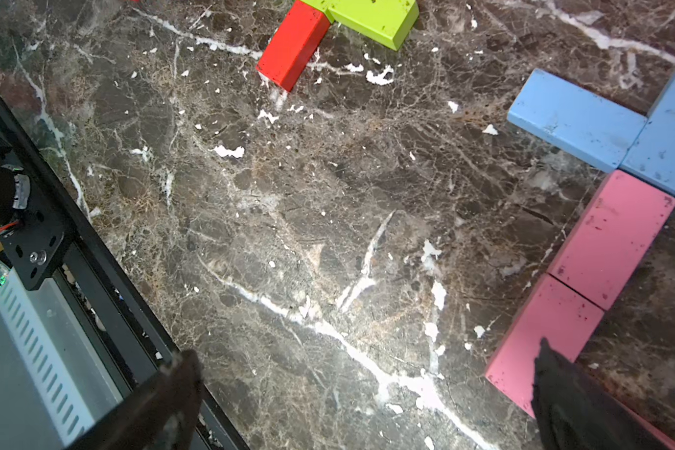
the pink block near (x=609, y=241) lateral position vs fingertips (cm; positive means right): +12
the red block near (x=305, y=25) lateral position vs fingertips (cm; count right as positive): -5
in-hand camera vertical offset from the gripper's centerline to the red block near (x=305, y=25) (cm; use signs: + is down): -7
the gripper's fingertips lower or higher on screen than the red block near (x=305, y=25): lower
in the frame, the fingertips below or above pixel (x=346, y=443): above
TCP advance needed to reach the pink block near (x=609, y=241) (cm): 7
